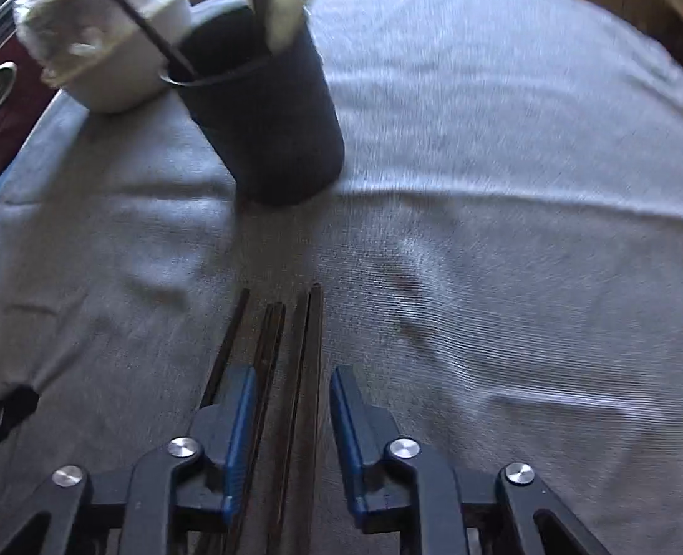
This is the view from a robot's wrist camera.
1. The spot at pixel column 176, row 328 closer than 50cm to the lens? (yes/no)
yes
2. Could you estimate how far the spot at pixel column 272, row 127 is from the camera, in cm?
17.3
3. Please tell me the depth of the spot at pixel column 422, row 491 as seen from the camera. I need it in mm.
66
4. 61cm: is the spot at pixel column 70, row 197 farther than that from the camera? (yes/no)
no
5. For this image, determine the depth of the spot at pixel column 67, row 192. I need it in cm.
29.3
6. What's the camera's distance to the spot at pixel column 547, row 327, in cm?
17.3
